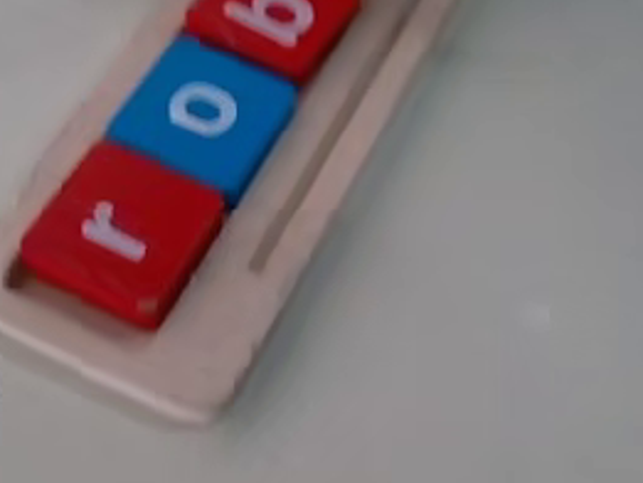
Panning which way, left or right, would carry the red block located at [126, 230] out of view before it ever reaches the centre? -> Right.
Which is nearer to bumping into the top border of the picture: the red block located at [126, 230] or the blue block located at [208, 112]? -> The blue block.
After the wrist spins the camera 360 degrees about its viewing axis, where does the red block located at [126, 230] appear, left or right? -> Left.
